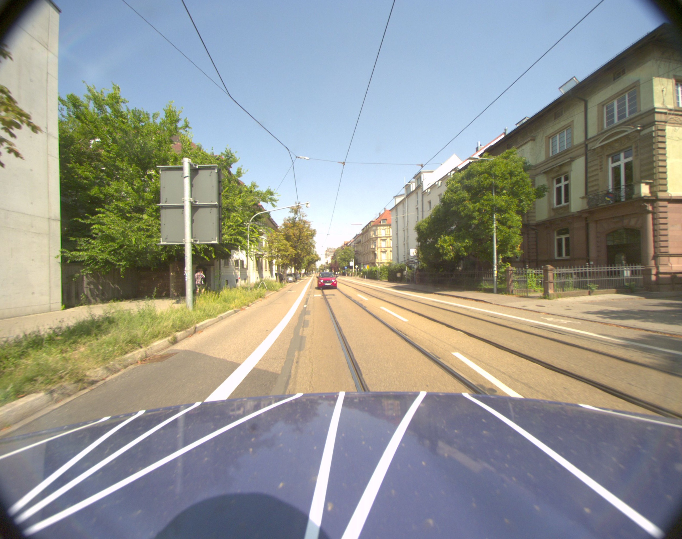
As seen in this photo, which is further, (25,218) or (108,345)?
(25,218)

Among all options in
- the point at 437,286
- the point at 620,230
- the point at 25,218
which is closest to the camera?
the point at 25,218

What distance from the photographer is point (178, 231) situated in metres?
9.53

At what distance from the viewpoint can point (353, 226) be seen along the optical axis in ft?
124

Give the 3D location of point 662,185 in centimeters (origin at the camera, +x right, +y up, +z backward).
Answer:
(1640, 441, -1227)

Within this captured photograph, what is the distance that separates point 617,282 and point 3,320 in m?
25.7

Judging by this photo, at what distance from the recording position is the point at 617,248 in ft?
46.1

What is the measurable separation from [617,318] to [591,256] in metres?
8.95

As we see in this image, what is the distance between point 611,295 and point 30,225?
25.3 metres

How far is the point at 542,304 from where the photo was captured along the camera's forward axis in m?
11.8

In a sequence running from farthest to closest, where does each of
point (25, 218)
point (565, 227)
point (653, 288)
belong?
point (565, 227) > point (653, 288) > point (25, 218)

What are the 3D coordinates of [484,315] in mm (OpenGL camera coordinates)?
(5663, -1750, -9568)

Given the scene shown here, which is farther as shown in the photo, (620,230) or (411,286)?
(411,286)

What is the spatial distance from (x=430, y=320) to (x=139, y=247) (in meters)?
13.4

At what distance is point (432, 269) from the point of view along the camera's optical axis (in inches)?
938

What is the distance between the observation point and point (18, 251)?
27.0ft

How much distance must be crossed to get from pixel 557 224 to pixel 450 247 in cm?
834

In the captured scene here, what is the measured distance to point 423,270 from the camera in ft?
87.7

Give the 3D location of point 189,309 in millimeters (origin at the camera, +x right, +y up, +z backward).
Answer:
(-5695, -1376, -8945)

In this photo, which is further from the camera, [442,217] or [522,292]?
[442,217]

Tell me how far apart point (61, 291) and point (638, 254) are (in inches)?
1111

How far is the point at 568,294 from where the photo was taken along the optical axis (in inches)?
572

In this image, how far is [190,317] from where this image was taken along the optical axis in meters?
7.06
